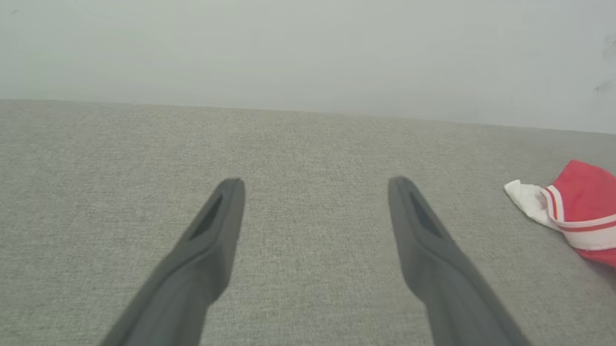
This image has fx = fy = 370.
less depth (the point at (332,108) vs the point at (400,122)): point at (400,122)
estimated 3D distance, the point at (208,266) to the point at (400,122) (meters): 0.405
which farther the point at (73,257) vs the point at (208,266): point at (73,257)
